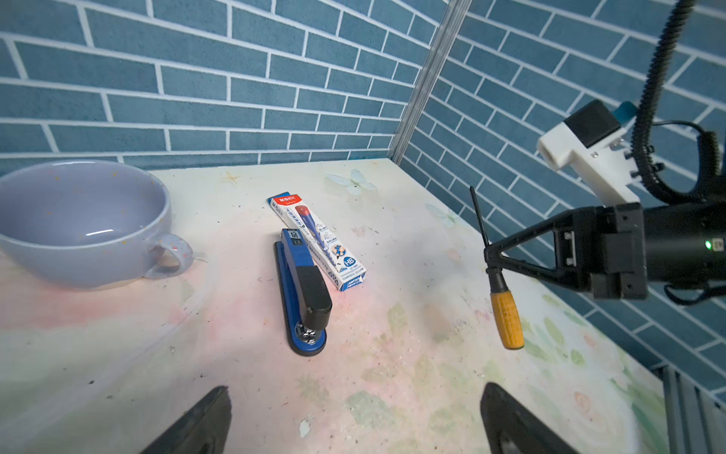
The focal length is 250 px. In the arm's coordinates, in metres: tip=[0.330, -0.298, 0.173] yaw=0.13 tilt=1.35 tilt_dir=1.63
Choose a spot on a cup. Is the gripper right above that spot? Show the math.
Cup: pixel (84, 213)
Going straight down, the gripper lands: below the picture
Error right in the picture ≈ -0.242 m
Error up in the picture ≈ 0.180 m
Picture right, in the arm's axes = (cos(yaw), sin(yaw)) = (cos(0.13), sin(0.13)) = (0.992, 0.130)
Picture up, in the arm's axes = (-sin(yaw), cos(yaw)) = (-0.130, 0.992)
Move = error right * picture right + error up * picture up = -0.242 * (0.992, 0.130) + 0.180 * (-0.130, 0.992) = (-0.263, 0.147) m
New position = tip + move = (0.330, -0.298) + (-0.263, 0.147) = (0.067, -0.151) m
Length of the move = sqrt((-0.263)^2 + 0.147^2) = 0.301 m
Lined up (within 0.02 m)? 0.301 >= 0.02, so no
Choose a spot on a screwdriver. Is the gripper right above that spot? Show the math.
Screwdriver: pixel (503, 300)
Going straight down, the gripper lands: below the picture
Error right in the picture ≈ 0.177 m
Error up in the picture ≈ 0.121 m
Picture right, in the arm's axes = (cos(yaw), sin(yaw)) = (cos(0.13), sin(0.13)) = (0.992, 0.130)
Picture up, in the arm's axes = (-sin(yaw), cos(yaw)) = (-0.130, 0.992)
Move = error right * picture right + error up * picture up = 0.177 * (0.992, 0.130) + 0.121 * (-0.130, 0.992) = (0.160, 0.143) m
New position = tip + move = (0.330, -0.298) + (0.160, 0.143) = (0.490, -0.155) m
Length of the move = sqrt(0.160^2 + 0.143^2) = 0.215 m
Lined up (within 0.02 m)? 0.215 >= 0.02, so no
